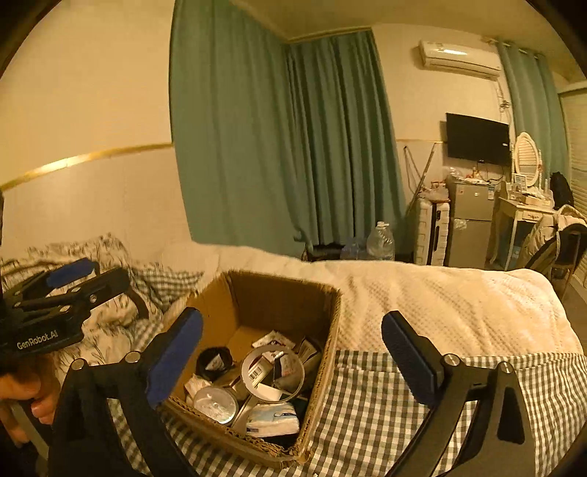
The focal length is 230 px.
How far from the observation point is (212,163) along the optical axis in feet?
3.692

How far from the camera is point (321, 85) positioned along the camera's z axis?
190.7 centimetres

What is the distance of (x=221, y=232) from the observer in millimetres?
1235

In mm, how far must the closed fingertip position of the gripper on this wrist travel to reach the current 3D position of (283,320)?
326

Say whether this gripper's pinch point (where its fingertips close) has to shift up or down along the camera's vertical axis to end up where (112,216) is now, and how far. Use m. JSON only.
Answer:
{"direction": "up", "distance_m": 0.142}

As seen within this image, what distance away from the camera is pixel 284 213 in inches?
75.37

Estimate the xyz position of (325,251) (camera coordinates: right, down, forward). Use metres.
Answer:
(0.340, 0.055, 2.367)

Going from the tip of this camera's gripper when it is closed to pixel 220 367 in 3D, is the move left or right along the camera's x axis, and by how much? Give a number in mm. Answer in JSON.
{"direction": "left", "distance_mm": 129}

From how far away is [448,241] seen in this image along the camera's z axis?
5.293 ft

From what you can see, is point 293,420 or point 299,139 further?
point 299,139

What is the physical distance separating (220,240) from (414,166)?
1836mm

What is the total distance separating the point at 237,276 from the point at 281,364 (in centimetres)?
19.2

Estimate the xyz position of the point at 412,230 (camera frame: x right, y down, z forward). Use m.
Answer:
(1.165, -0.158, 2.009)

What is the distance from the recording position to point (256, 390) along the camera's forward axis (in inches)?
9.90

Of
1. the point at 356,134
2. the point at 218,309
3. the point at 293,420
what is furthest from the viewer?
the point at 356,134

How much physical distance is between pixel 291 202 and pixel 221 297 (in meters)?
1.741

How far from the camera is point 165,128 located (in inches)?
30.94

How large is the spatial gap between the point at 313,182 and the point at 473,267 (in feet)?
6.014

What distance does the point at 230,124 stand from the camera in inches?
47.94

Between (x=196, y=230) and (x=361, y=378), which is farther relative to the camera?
(x=196, y=230)

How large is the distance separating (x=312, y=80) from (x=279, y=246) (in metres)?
1.787

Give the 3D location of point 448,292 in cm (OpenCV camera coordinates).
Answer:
(34.6, 10.4, 41.1)

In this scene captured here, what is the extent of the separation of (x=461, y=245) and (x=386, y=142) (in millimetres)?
1165

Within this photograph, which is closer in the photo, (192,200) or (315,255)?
(192,200)

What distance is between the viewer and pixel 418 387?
0.229 feet

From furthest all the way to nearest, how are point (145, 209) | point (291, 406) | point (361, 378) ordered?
point (145, 209) → point (361, 378) → point (291, 406)

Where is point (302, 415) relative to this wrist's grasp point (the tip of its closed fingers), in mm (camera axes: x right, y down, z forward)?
(9, 172, 92)
